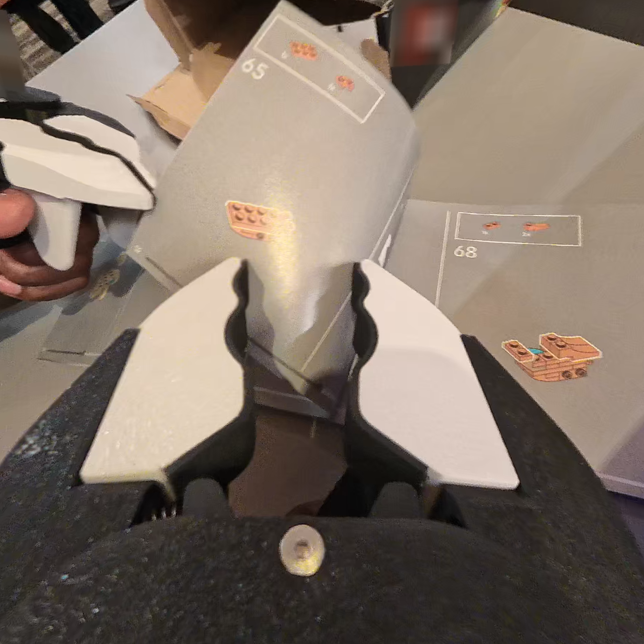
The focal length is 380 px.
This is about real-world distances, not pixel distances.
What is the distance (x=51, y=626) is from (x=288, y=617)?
0.03 metres

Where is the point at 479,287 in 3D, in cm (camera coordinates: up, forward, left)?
(1.8, 18.7, -7.6)

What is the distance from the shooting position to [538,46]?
236mm

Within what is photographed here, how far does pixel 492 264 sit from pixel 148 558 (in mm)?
187

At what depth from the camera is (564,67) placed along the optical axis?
0.22 m

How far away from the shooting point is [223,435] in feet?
0.23

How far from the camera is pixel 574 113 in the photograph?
21.1 cm

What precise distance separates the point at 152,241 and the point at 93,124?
92mm

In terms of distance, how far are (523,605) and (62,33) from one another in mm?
1817

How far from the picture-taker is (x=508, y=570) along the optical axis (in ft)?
0.17

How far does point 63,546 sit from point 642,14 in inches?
14.22

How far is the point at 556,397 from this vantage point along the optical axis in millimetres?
163

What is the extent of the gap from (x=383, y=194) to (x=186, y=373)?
116mm

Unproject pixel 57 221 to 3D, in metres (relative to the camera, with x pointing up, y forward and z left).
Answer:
(0.045, 0.153, 0.115)

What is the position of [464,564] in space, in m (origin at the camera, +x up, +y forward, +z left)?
(-0.031, 0.053, -0.018)

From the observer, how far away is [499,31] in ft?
0.82

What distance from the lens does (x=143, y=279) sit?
0.22m

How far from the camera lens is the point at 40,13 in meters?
1.14
